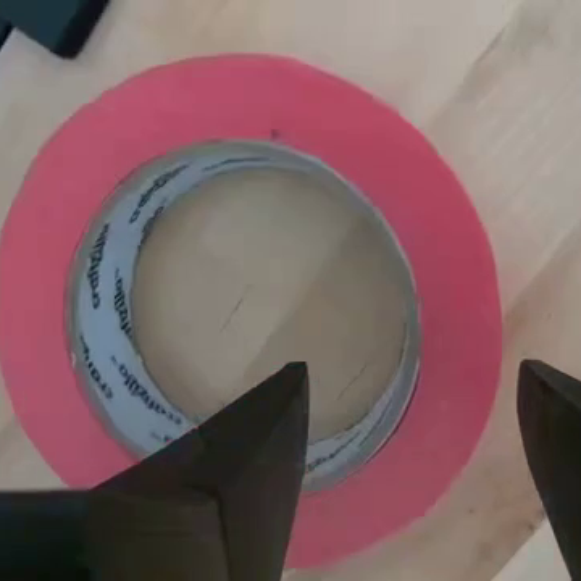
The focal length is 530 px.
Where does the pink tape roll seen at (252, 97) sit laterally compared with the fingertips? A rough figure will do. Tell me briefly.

From here, 3 cm left.

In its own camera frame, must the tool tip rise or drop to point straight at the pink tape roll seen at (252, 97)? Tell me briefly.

Up, toward the pink tape roll seen at (252, 97).

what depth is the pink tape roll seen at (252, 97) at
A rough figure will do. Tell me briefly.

Approximately 11 cm.

